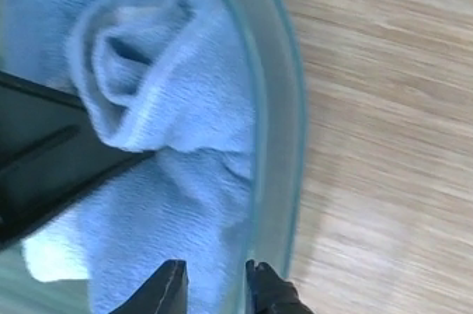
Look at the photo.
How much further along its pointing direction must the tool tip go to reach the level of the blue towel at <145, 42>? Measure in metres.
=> About 0.093 metres
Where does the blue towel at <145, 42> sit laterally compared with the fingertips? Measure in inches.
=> 1.0 inches left
